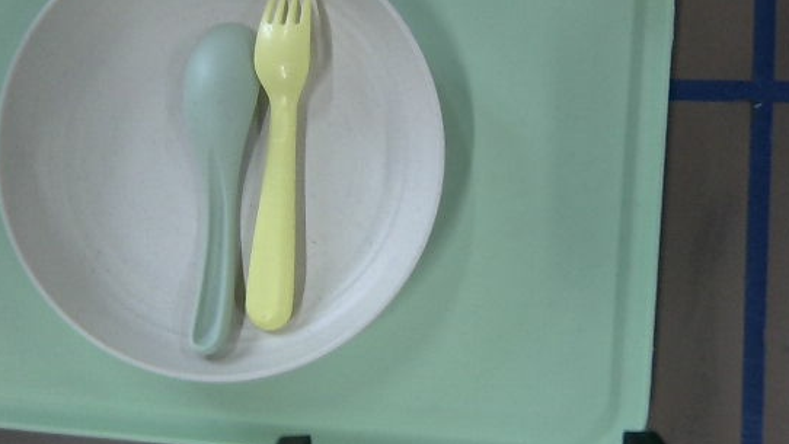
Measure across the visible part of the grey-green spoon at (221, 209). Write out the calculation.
Actual size ≈ 15.2 cm
Endpoints: (221, 25), (221, 353)
Size in pixels = 353 − 25 = 328 px
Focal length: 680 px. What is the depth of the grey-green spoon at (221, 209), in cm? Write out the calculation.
Depth = focal length × actual size / size in pixels = 680 × 15.2 / 328 = 31.5 cm
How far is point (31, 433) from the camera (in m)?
0.325
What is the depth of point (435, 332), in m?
0.316
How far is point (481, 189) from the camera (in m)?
0.315
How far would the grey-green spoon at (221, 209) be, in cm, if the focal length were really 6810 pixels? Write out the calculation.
Depth = focal length × actual size / size in pixels = 6810 × 15.2 / 328 = 315.6 cm
